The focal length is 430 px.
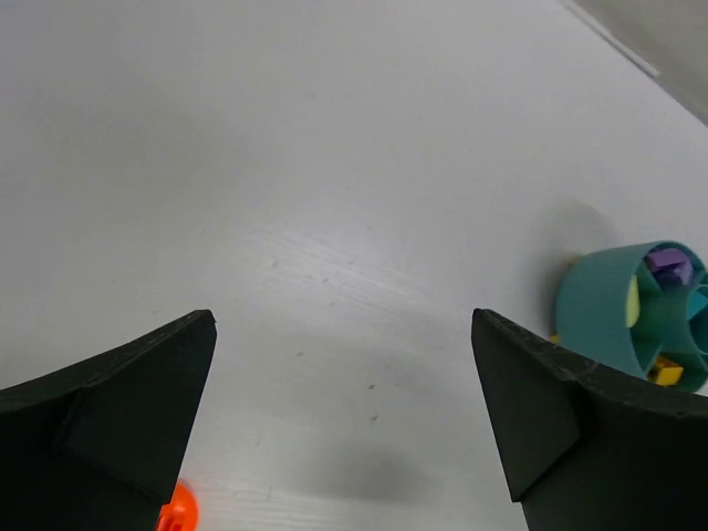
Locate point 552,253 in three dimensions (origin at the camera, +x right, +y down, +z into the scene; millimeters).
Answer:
(214, -20, 473)

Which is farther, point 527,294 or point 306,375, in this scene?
point 527,294

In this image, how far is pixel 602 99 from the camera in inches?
20.97

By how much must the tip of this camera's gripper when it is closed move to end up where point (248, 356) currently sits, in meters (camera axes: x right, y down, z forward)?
(-0.077, 0.048, 0.178)

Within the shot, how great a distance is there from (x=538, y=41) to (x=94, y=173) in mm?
478

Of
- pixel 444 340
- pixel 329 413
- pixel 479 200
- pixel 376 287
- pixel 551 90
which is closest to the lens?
pixel 329 413

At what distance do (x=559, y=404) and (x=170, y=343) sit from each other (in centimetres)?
9.7

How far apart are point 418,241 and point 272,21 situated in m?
0.225

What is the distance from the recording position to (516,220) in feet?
1.488

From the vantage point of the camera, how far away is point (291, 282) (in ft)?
1.137

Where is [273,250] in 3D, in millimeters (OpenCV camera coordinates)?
(-66, -17, 342)

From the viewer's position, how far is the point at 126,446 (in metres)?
0.095

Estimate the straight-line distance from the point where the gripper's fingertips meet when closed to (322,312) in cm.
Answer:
20.8

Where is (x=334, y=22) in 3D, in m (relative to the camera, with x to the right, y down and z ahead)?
(-0.020, -0.222, 0.383)

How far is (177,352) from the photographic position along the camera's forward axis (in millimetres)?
121

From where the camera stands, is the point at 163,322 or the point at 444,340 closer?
the point at 163,322

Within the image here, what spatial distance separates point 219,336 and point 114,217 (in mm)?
111

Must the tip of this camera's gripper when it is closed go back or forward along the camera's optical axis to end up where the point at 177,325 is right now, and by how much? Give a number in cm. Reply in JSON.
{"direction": "back", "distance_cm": 2.3}

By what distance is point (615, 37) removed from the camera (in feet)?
1.833

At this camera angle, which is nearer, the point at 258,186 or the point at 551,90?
the point at 258,186

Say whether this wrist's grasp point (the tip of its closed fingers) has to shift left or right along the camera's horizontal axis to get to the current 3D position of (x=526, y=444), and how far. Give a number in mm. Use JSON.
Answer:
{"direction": "right", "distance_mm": 47}

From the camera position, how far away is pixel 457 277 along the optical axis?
0.415 meters

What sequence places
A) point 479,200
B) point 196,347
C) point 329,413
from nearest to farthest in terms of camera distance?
point 196,347
point 329,413
point 479,200

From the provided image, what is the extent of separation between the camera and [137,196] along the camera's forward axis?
0.999ft

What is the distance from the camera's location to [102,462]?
0.282 ft

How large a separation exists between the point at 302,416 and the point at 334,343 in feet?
0.205

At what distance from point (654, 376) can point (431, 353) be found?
8.53 inches
